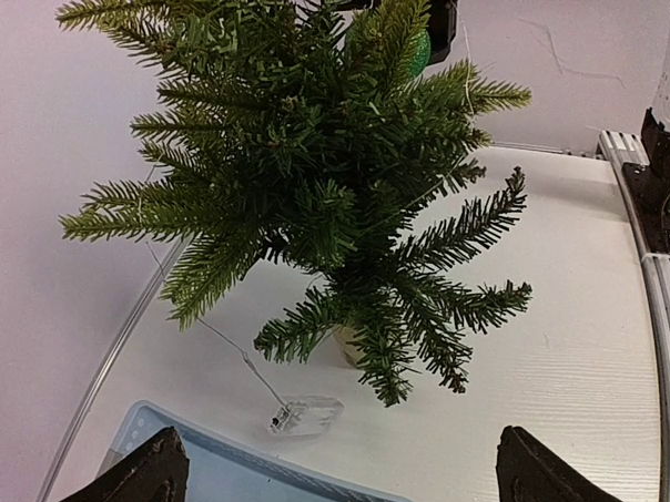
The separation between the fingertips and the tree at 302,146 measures 115 millimeters.
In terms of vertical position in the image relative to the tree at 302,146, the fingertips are further down.
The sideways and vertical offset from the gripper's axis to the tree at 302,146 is 17 millimeters to the left and 65 millimeters up.
